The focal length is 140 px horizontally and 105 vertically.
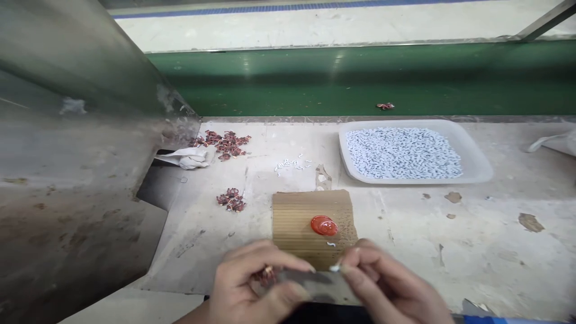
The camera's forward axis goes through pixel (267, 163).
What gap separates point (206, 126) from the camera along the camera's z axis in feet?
1.147

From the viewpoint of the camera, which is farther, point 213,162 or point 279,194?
point 213,162

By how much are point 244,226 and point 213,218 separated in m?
0.061

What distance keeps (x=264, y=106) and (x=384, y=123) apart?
1.477m

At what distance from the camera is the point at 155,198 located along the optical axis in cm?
28.2

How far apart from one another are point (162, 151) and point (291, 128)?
264 mm

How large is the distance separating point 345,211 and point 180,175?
334 millimetres

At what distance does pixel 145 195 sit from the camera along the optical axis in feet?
0.940

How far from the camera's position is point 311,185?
0.274m

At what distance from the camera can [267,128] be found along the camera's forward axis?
1.104ft

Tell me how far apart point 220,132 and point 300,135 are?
18.9 centimetres

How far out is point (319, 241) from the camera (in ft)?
0.758

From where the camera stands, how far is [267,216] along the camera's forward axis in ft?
0.835

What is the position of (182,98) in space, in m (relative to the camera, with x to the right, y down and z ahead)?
(-0.166, -0.169, 0.277)

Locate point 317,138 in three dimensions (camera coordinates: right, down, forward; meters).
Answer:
(0.111, -0.077, 0.321)

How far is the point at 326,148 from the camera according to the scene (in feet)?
1.017

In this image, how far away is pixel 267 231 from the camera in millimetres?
244

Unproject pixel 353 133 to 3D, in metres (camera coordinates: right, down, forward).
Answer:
(0.166, -0.080, 0.277)

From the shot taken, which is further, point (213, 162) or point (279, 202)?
point (213, 162)

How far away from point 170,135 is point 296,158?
24.3 centimetres

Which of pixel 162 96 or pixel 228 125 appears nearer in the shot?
pixel 162 96
